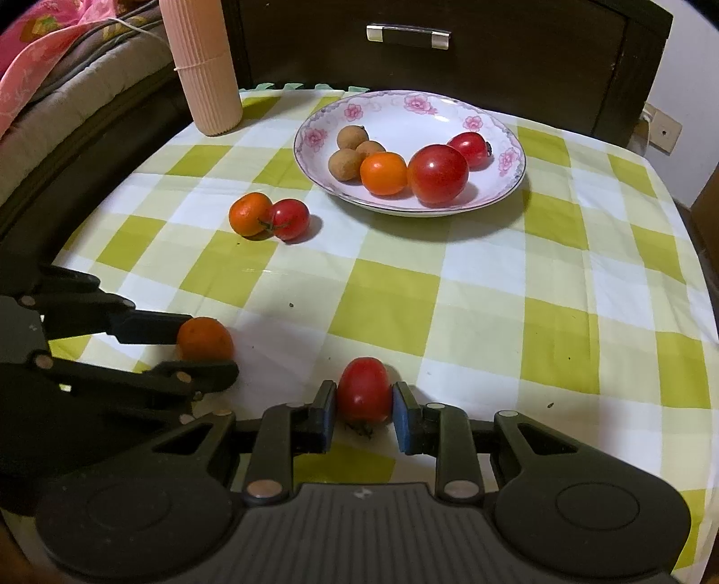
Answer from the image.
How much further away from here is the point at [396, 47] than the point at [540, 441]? Roughly 214 mm.
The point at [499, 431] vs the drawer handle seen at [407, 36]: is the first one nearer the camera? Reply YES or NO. YES.
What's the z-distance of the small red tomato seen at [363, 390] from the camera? Roughly 134 mm.
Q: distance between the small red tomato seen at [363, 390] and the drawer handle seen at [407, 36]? Roughly 348 mm.
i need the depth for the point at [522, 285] Roughly 199 mm.
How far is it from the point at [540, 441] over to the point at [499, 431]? Roughly 12 mm.
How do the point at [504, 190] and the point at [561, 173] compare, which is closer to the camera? The point at [504, 190].
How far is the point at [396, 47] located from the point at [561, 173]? Roughly 226 mm.
